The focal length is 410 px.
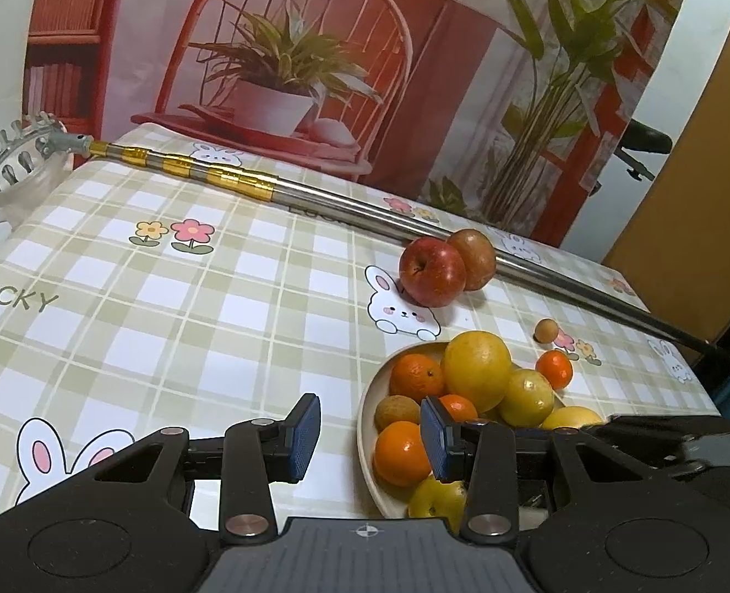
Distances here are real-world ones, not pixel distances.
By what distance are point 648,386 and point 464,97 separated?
0.580m

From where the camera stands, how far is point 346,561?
52 mm

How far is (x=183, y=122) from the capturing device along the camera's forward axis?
0.650 metres

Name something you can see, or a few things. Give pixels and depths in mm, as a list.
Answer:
- tiny brown fruit (546, 330): 407 mm
- cream plate (370, 402): 252 mm
- checked tablecloth (128, 309): 261 mm
- red apple (431, 272): 362 mm
- long metal pole (321, 196): 446 mm

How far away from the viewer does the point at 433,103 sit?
69.3cm

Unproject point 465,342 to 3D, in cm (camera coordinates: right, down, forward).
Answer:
(7.1, 3.3, 28.4)

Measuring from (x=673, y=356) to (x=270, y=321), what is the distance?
0.623 metres

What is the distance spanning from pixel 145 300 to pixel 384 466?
0.673ft

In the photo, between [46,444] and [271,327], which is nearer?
[46,444]

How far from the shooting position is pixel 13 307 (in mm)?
216

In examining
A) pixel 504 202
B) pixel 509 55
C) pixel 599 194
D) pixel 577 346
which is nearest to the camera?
pixel 577 346

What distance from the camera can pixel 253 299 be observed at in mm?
318

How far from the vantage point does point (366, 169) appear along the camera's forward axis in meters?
0.771

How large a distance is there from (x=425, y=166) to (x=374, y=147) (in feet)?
0.365

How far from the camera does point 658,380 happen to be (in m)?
0.452

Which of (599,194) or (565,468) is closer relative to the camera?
(565,468)

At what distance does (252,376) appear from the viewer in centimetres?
26.2

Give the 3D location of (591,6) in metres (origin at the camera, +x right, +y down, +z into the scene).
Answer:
(0.439, -0.570, 0.563)
